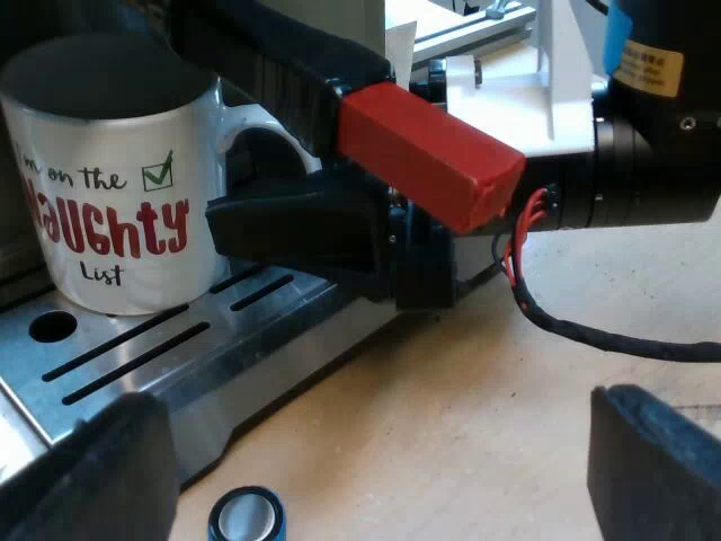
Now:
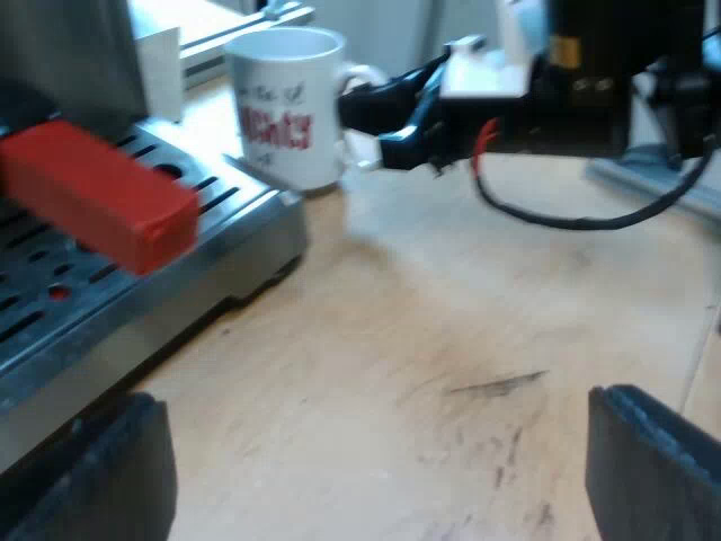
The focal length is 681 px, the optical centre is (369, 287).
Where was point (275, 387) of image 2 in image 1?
[487, 374]
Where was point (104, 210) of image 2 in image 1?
[442, 164]
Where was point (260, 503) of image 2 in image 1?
[472, 484]
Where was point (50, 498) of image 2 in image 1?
on the gripper
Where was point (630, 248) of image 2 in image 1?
out of view
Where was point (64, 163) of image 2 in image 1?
[403, 120]
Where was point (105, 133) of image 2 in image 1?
hidden
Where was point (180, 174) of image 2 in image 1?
hidden
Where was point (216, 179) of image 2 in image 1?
hidden
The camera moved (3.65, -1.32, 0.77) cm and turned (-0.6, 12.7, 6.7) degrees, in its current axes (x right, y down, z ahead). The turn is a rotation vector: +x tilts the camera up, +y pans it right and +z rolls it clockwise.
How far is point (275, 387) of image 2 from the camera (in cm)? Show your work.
Same point in image 1: (487, 374)
Lens distortion: small
Corrected for the turn = (487, 374) rotated by (0.6, -12.7, -6.7) degrees = (344, 360)
Disparity in x = 344 − 275 = 69 px
Pixels from centre = 344 − 369 = -25 px
Depth = (focal length × move right − pixels from centre × move ahead) / disparity = (681 × 3.65 − (-25) × 0.77) / 69 = (2485.65 − (-19.25)) / 69 = 2504.9 / 69 = 36.3 cm
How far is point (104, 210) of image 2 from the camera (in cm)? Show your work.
Same point in image 1: (442, 164)
Lens distortion: small
Corrected for the turn = (442, 164) rotated by (0.6, -12.7, -6.7) degrees = (275, 157)
Disparity in x = 275 − 104 = 171 px
Pixels from centre = 275 − 369 = -94 px
Depth = (focal length × move right − pixels from centre × move ahead) / disparity = (681 × 3.65 − (-94) × 0.77) / 171 = (2485.65 − (-72.38)) / 171 = 2558.03 / 171 = 15.0 cm
